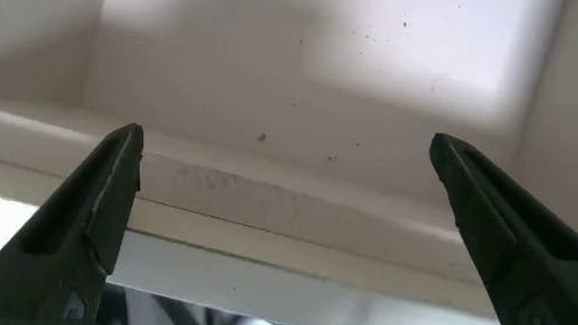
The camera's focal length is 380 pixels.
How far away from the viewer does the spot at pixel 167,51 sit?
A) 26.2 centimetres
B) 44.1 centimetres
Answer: A)
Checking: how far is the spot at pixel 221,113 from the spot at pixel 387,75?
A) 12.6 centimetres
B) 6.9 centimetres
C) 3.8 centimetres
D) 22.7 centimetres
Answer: A)
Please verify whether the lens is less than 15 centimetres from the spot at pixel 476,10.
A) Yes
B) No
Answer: B)
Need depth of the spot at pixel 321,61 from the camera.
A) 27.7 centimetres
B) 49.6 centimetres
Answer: A)
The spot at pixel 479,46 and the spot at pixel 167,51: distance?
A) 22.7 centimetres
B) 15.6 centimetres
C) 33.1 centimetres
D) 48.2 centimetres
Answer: A)
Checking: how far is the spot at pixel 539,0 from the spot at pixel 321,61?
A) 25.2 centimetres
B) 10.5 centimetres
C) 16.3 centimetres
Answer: C)
